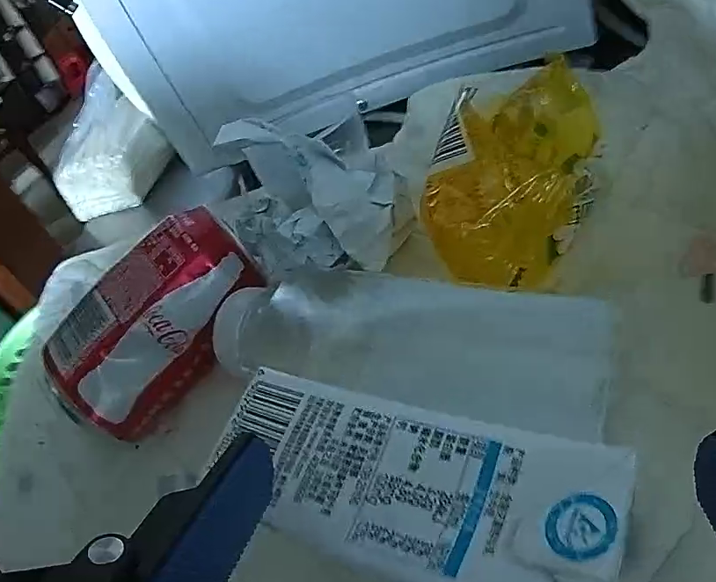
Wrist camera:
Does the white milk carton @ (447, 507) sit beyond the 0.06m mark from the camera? yes
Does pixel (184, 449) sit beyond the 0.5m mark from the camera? no
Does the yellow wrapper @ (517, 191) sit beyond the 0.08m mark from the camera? yes
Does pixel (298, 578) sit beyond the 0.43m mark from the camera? no
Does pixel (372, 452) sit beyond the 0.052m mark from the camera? yes
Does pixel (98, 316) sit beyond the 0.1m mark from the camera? yes
